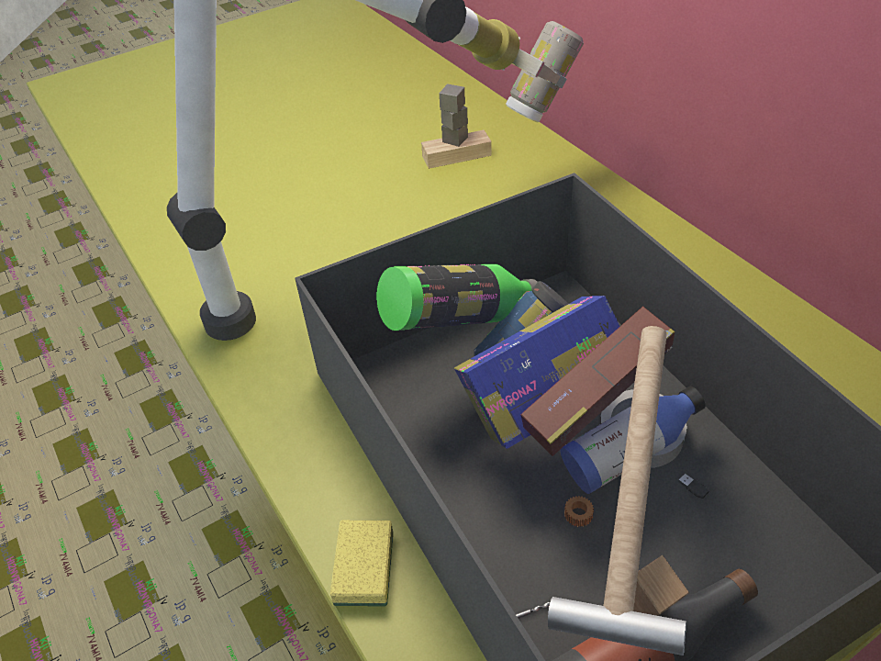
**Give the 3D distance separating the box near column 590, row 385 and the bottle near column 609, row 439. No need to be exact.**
~3 in

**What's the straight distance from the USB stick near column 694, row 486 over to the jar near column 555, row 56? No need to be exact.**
~25 in

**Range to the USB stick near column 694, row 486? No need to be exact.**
~35 in

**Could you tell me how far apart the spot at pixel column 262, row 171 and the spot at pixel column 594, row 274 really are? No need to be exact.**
~25 in

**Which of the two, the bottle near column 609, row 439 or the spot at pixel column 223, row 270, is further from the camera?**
the spot at pixel column 223, row 270

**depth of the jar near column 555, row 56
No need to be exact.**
~45 in

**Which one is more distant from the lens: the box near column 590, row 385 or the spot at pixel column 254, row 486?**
the spot at pixel column 254, row 486

